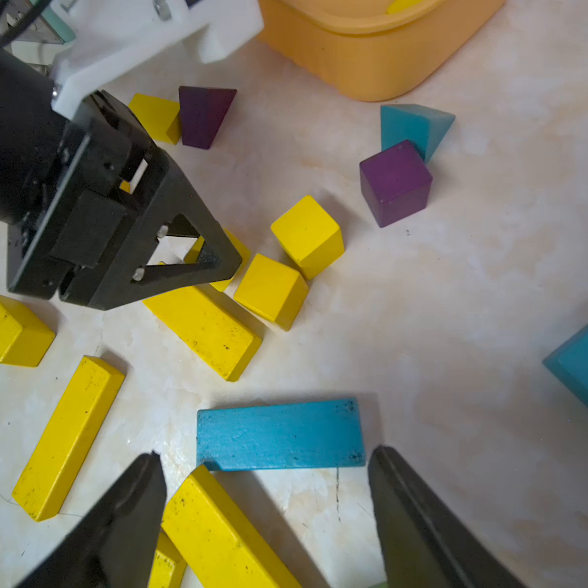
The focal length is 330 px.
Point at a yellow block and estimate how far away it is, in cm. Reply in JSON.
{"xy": [63, 446], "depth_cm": 21.0}
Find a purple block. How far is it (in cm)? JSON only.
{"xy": [393, 172], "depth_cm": 18.3}
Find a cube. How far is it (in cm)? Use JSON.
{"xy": [305, 229], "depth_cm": 18.8}
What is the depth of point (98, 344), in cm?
24.6
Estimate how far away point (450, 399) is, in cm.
16.7
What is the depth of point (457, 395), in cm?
16.7
